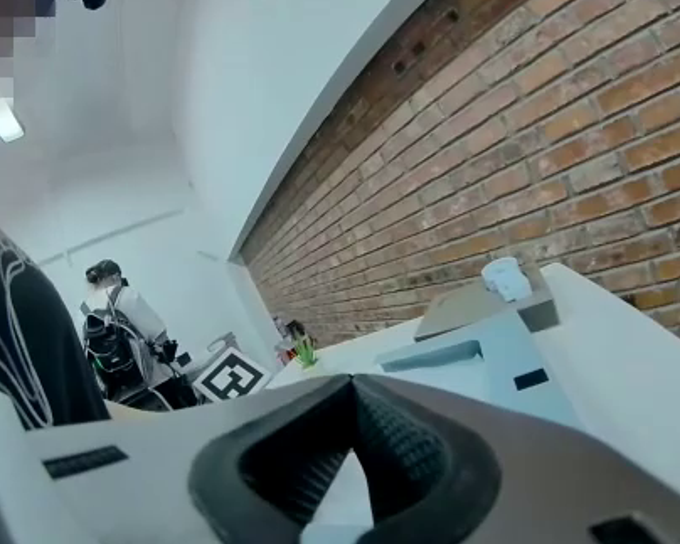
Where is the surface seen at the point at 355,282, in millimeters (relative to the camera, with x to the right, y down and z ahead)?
(69, 45, 1109)

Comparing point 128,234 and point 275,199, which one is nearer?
point 275,199

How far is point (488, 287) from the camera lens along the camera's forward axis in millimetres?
435

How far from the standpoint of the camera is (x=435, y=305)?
1.710ft

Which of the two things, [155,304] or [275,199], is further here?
[155,304]

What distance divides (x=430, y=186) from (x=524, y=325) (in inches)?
18.98

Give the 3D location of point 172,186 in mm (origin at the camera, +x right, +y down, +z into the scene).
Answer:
(-1749, -842, 2293)

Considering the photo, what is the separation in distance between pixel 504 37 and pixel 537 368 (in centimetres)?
60.4

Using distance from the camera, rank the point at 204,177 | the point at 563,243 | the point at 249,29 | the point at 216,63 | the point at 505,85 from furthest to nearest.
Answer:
the point at 204,177 → the point at 216,63 → the point at 249,29 → the point at 563,243 → the point at 505,85

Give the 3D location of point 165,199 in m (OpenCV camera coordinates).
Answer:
(-1.771, -0.685, 2.242)

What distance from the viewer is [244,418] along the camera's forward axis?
2.91 inches

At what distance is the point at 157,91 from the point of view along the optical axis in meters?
1.739

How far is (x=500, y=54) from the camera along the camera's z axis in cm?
35.5

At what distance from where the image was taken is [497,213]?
1.746 feet

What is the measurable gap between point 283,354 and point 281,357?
0.113 meters

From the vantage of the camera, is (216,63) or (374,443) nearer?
(374,443)

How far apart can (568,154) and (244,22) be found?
1210mm

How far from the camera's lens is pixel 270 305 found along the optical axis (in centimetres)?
232.1

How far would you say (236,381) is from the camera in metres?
0.263

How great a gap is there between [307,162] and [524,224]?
0.853 meters

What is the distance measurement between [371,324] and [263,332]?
1.556 m

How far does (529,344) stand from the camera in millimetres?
237

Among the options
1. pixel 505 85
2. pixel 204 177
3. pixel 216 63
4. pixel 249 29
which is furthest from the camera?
pixel 204 177
